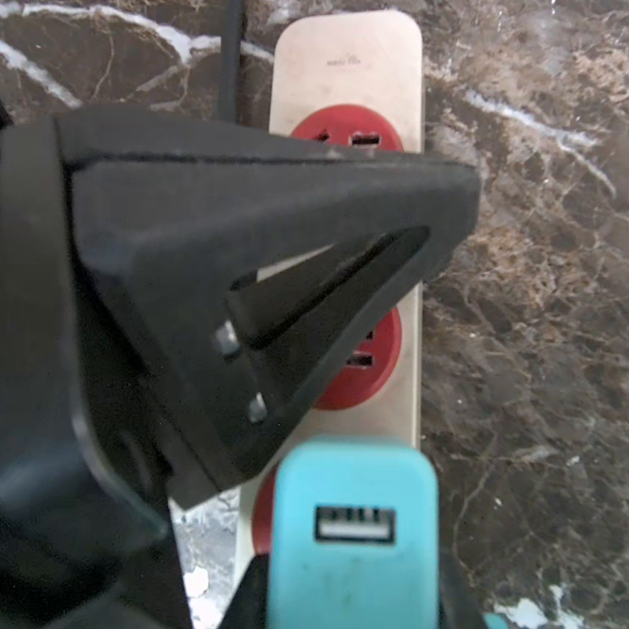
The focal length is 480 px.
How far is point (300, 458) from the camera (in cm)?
7.7
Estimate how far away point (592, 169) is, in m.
0.166
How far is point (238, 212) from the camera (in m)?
0.072
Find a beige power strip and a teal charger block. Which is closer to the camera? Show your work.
Beige power strip: pixel (345, 57), depth ~ 14.5 cm
Teal charger block: pixel (354, 524), depth ~ 7.5 cm
Comparison: 7.5 < 14.5
Closer: teal charger block
